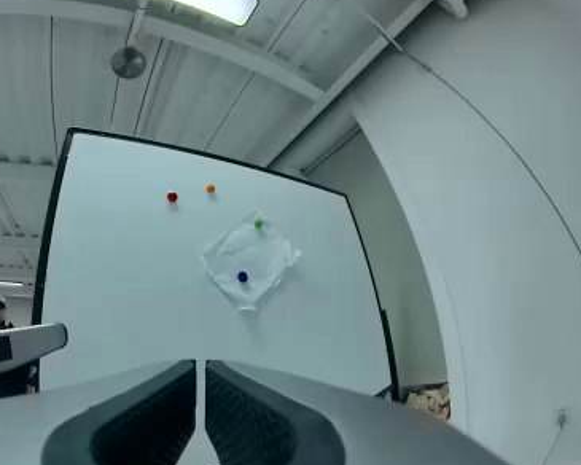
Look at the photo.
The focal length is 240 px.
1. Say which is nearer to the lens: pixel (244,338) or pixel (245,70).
pixel (244,338)
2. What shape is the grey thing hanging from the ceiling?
It looks round, like a ball.
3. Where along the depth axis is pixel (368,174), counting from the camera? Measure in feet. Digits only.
6.7
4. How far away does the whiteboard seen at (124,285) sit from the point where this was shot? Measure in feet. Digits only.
1.4
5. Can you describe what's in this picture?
A gripper faces a black-framed whiteboard with a crinkled white sheet and four small colored round pieces on it, in a room with a white beamed ceiling.
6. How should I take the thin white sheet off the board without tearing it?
Remove its magnets or pins first, gently.
